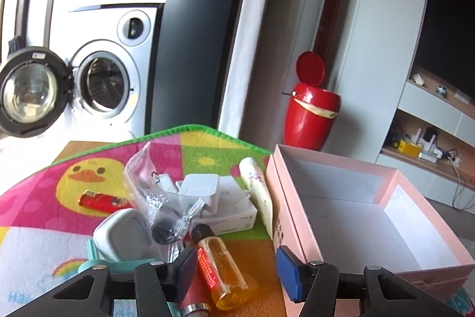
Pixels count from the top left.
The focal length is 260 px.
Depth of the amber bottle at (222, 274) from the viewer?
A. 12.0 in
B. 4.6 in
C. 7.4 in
C.
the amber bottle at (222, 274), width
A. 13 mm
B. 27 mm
B.
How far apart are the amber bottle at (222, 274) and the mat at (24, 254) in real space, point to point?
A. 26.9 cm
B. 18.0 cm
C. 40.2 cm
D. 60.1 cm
B.
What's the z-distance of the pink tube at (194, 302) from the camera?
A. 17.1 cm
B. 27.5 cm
A.
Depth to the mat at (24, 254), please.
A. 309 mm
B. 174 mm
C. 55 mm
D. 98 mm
B.
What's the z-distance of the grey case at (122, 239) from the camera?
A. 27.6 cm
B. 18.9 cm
B.
